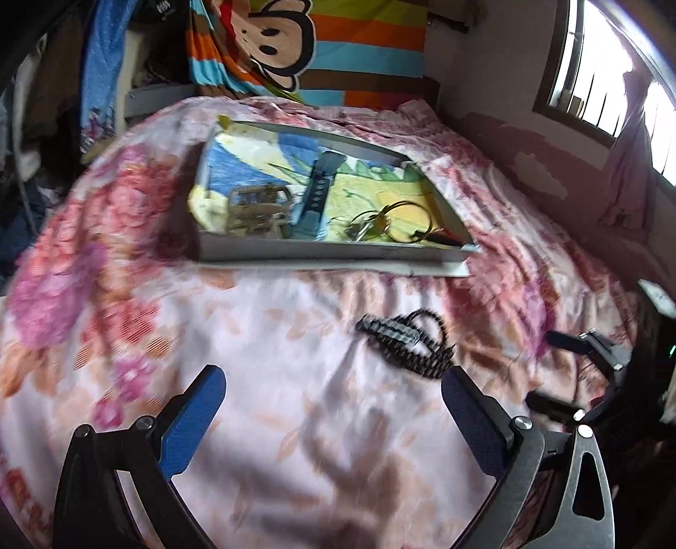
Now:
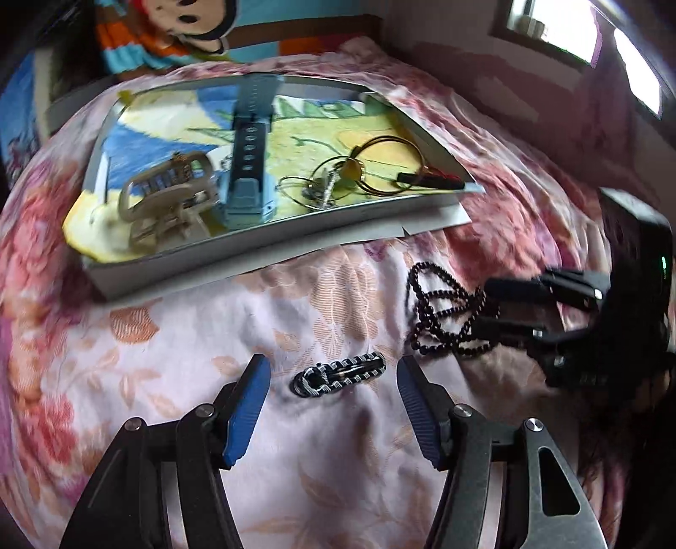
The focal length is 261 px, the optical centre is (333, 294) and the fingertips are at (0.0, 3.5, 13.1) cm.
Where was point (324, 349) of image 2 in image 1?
[340, 326]
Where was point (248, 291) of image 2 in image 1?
[298, 280]
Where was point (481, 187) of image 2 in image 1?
[479, 249]
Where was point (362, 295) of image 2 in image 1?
[371, 303]
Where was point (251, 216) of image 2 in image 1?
[309, 236]
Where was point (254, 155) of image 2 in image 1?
[320, 198]
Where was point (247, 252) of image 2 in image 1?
[302, 258]
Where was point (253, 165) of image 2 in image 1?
[318, 204]
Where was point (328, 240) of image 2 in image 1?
[355, 264]
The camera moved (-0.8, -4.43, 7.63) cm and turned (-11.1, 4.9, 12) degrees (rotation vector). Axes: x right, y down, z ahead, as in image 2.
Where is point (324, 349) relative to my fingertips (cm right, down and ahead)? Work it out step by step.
Match in image 1: (340, 326)
Lens distortion: small
With the camera's turn undone = (340, 326) rotated by (11.1, -4.9, -12) degrees = (319, 276)
Parallax in y = 276 - 349 = -73 px
Pixels from centre = 276 - 294 = -18 px
Depth = (focal length * move down - pixels from centre * move ahead) / parallax = (261 * (-4.43) - (-18) * 7.63) / (-73) = (-1156.23 - (-137.34)) / (-73) = -1018.89 / (-73) = 14.0 cm
Right of the camera = (x - centre x) * depth / focal length = (324 - 333) * 14.0 / 261 = -0.5 cm
Down from the camera = (y - centre y) * depth / focal length = (349 - 294) * 14.0 / 261 = 3.0 cm
Offset = (right, down, depth) - fingertips = (-0.5, 3.0, 14.0) - (0.0, 3.5, 13.1) = (-0.5, -0.5, 0.9) cm
Between the fingers? maybe
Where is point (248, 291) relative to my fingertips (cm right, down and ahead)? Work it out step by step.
Match in image 1: (298, 280)
Lens distortion: small
With the camera's turn undone = (298, 280) rotated by (11.1, -4.9, -12) degrees = (266, 238)
Parallax in y = 238 - 291 = -53 px
Pixels from centre = 238 - 294 = -56 px
Depth = (focal length * move down - pixels from centre * move ahead) / parallax = (261 * (-4.43) - (-56) * 7.63) / (-53) = (-1156.23 - (-427.28)) / (-53) = -728.95 / (-53) = 13.8 cm
Right of the camera ≈ -4.7 cm
Down from the camera ≈ -0.2 cm
Offset = (right, down, depth) - fingertips = (-4.7, -0.2, 13.8) - (0.0, 3.5, 13.1) = (-4.7, -3.7, 0.7) cm
Between the fingers? no
